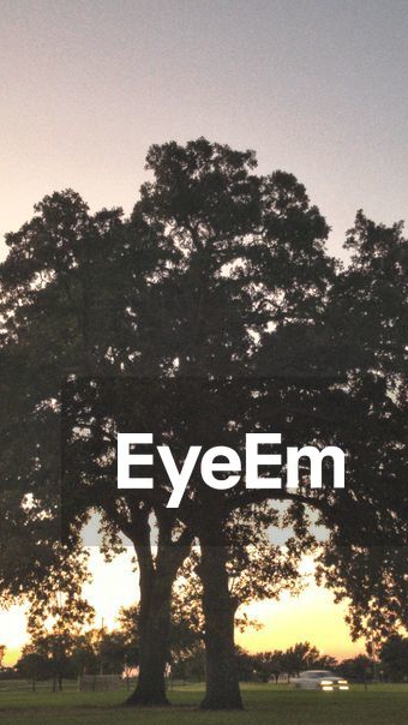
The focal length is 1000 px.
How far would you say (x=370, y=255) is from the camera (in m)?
39.2

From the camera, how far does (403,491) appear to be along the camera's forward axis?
3252 cm

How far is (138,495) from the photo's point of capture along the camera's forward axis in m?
35.1

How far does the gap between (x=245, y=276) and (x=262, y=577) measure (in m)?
11.5

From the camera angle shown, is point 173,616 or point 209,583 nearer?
point 209,583

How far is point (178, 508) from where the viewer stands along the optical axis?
35152mm

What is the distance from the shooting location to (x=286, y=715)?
99.6ft

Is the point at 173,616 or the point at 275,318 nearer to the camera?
the point at 275,318

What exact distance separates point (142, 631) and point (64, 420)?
33.6ft

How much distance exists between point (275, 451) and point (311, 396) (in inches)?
89.7

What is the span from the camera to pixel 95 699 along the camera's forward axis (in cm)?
4836

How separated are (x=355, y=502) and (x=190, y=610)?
904 inches

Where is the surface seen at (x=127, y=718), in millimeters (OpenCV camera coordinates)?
(-2257, 10517, 28716)

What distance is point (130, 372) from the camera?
110ft

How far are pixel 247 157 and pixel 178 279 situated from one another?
6206mm

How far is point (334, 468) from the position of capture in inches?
1314

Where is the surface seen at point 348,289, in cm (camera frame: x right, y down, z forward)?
(526, -260, 3695)

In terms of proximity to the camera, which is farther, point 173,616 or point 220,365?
point 173,616

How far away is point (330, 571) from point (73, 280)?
14.4 m

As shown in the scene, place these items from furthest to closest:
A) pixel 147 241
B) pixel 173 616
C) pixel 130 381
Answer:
pixel 173 616
pixel 147 241
pixel 130 381

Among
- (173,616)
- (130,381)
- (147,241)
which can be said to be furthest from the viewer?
(173,616)

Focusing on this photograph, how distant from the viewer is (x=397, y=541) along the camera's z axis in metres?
34.4

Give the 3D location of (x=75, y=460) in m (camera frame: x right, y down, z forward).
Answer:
(-4.16, 3.15, 31.98)
